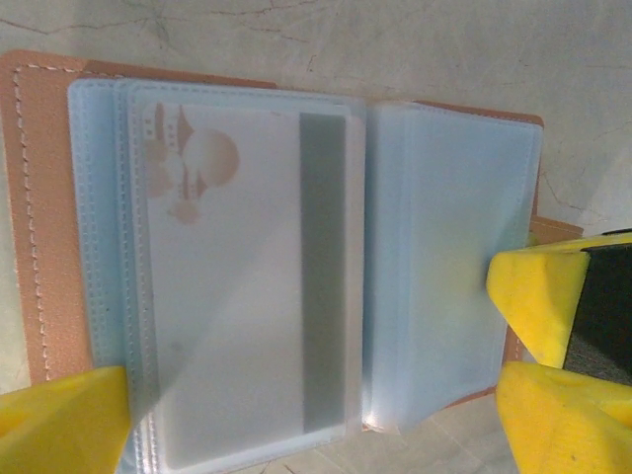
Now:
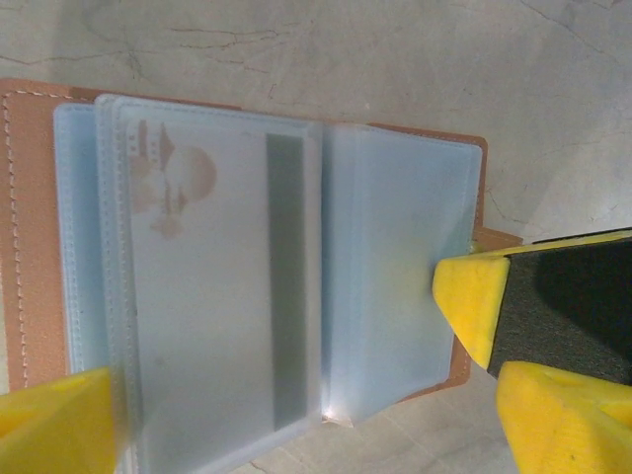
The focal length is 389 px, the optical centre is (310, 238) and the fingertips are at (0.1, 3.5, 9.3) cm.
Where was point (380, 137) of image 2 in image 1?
[430, 116]
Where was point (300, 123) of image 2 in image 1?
[341, 101]
